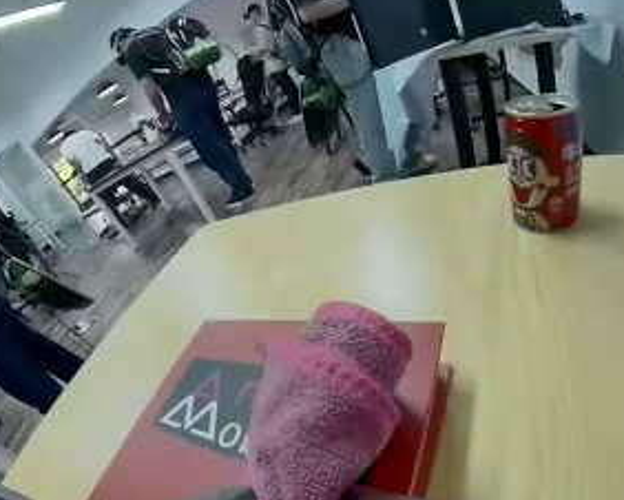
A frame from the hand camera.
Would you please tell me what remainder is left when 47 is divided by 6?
The remainder is 5 when 47 is divided by 6.

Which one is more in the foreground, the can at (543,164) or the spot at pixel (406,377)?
spot at pixel (406,377)

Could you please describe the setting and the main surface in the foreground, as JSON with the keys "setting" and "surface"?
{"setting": "indoor office or lab-like room", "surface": "light wood-coloured table"}

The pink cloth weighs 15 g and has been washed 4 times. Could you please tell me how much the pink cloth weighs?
The pink cloth weighs 15 g.

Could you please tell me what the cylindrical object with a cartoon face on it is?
A red drink can

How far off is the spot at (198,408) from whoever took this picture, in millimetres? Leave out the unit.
167

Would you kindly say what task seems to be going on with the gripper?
Handling a pink cloth

